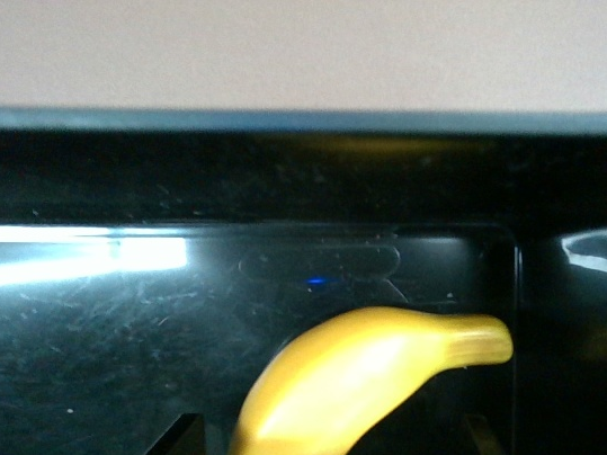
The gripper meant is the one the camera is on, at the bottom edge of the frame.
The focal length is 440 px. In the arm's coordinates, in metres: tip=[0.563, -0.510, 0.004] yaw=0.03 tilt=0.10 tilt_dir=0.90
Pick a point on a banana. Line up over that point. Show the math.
Banana: pixel (338, 380)
Where the gripper would land: (333, 440)
Gap right in the image: about 0.003 m
Gap up in the image: about 0.031 m
Image right, in the arm's axes = (cos(yaw), sin(yaw)) = (cos(0.03), sin(0.03)) = (1.000, 0.030)
Image up, in the arm's axes = (-sin(yaw), cos(yaw)) = (-0.030, 1.000)
Move = gap right * image right + gap up * image up = 0.003 * (1.000, 0.030) + 0.031 * (-0.030, 1.000) = (0.002, 0.031) m
New position = tip + move = (0.563, -0.510) + (0.002, 0.031) = (0.565, -0.479) m
Distance to move = sqrt(0.002^2 + 0.031^2) = 0.031 m
Lined up before the move (within 0.02 m)? 0.031 >= 0.02, so no
